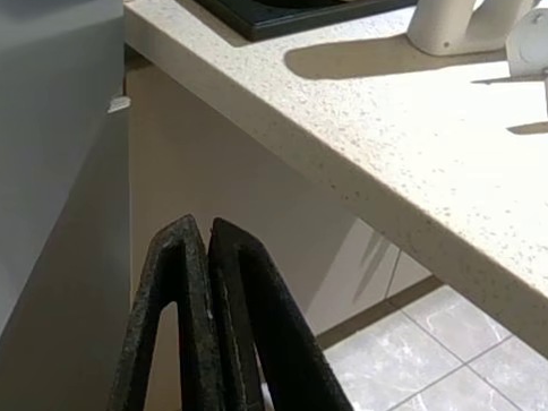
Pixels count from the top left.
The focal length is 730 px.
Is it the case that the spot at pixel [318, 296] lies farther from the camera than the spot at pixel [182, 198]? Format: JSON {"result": true}
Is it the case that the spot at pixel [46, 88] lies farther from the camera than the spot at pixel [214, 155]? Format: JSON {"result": false}
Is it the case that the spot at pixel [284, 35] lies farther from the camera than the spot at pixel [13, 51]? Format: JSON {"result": true}
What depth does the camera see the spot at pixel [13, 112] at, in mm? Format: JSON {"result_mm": 630}
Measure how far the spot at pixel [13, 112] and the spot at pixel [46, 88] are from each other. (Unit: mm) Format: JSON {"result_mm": 37}
